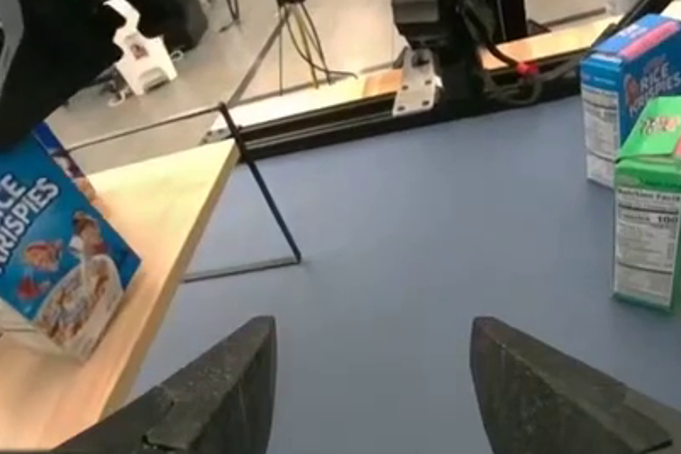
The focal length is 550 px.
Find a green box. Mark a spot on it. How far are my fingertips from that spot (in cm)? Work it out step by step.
Where the fingertips would meet: pixel (375, 340), depth ≈ 11.0 cm
Green box: pixel (671, 144), depth ≈ 30.5 cm
Ahead = object depth - fingertip depth = 30.5 - 11.0 = 19.5 cm
Right of the fingertips ≈ 18.4 cm
Down from the fingertips ≈ -7.5 cm
Straight-line distance = sqrt(ahead^2 + right^2 + down^2) = sqrt(19.5^2 + 18.4^2 + (-7.5)^2) = 27.8 cm
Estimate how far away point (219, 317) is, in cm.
52.7
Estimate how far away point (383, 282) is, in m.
0.485
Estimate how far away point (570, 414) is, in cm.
7.0
